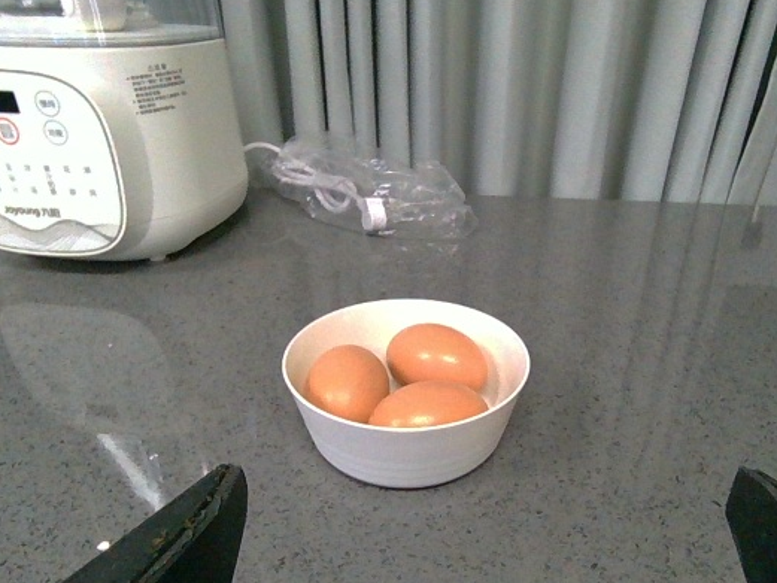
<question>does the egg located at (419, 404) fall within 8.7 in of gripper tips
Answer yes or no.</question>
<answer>Yes</answer>
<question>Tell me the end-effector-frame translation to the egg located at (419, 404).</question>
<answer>Left by 0.5 in, then down by 3.2 in, then forward by 5.4 in</answer>
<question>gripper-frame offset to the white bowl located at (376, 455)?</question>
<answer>Left by 1.2 in, then down by 3.7 in, then forward by 4.7 in</answer>
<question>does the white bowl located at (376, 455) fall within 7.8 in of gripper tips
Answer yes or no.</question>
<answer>Yes</answer>
